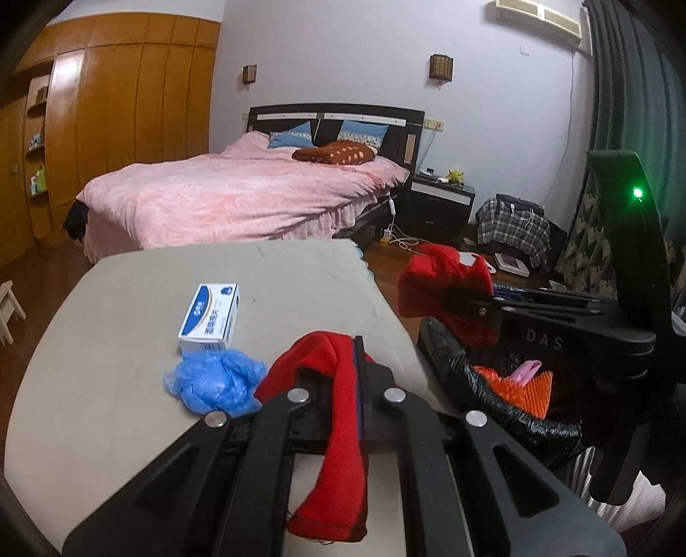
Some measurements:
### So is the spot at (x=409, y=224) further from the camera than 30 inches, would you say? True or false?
True.

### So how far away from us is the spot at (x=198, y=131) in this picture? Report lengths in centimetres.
273.6 centimetres or so.

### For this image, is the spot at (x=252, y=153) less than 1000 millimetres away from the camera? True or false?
False.

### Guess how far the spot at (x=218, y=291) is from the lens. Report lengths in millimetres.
Its depth is about 302 millimetres.

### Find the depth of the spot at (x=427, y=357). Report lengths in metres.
Looks like 0.281 metres.

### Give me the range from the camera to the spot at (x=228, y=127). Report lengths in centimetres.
Around 272.4 centimetres.

